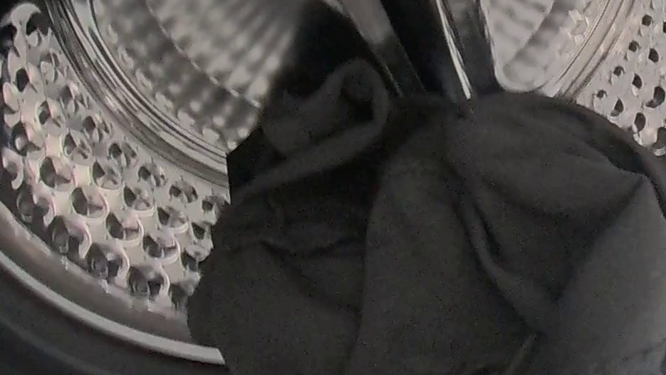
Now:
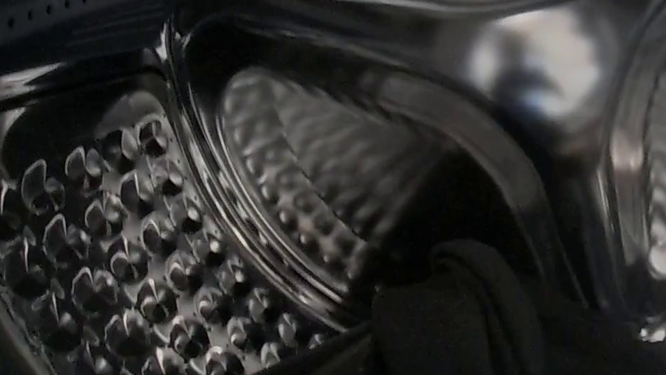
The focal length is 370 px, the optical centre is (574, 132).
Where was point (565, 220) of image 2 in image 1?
[407, 23]
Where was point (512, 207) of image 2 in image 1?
[356, 15]
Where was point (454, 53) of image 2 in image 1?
out of view
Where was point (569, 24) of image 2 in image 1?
out of view
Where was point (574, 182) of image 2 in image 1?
out of view
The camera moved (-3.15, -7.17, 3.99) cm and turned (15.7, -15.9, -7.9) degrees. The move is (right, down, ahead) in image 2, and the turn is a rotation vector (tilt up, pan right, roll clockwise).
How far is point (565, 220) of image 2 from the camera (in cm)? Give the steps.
In image 1: (407, 23)
Lens distortion: too large to triangulate
Depth ~ 23.2 cm
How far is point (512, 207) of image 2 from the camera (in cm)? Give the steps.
In image 1: (356, 15)
Lens distortion: too large to triangulate
Depth ~ 22.2 cm
